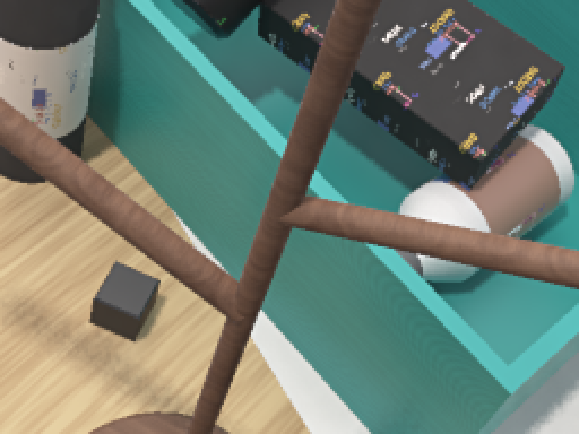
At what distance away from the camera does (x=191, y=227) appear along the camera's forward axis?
24.38 inches

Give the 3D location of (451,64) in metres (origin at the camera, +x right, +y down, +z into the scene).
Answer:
(0.094, -0.089, 0.598)

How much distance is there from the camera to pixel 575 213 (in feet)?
2.272

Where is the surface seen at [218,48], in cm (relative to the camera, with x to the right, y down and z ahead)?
(-4.9, -11.6, 70.7)

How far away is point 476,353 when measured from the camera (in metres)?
0.473

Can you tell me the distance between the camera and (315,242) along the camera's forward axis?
0.526m

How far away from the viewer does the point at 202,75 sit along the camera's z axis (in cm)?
53.2

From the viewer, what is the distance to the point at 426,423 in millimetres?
528

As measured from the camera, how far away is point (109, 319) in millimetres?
564

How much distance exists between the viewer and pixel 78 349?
0.565 m

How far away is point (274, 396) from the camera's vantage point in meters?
0.574

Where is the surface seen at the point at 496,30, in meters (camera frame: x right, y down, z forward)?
(0.123, -0.111, 0.610)
